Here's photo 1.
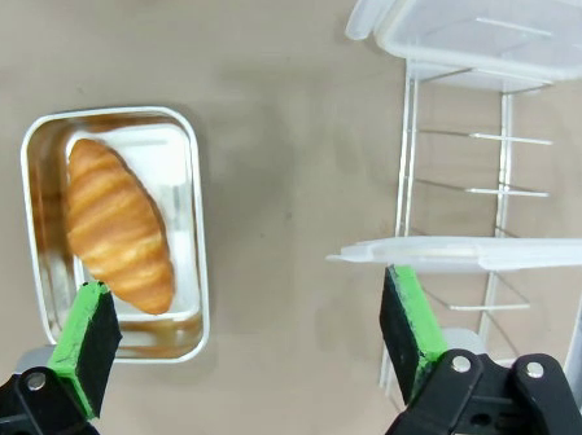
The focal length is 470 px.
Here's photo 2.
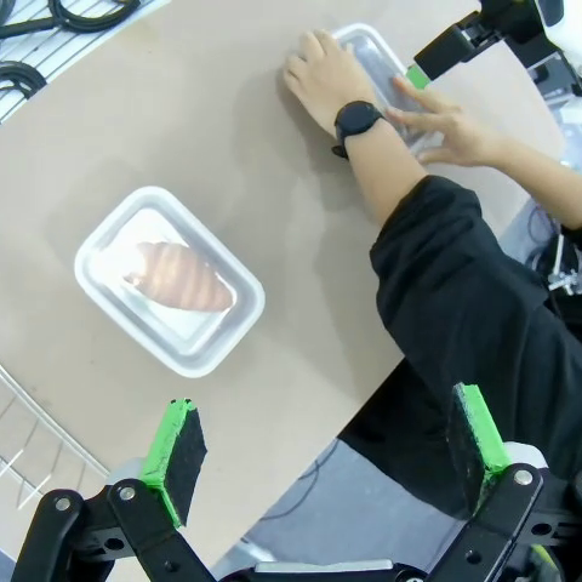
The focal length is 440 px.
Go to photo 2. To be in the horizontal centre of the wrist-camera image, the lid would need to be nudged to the right.
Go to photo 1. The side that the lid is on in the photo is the right.
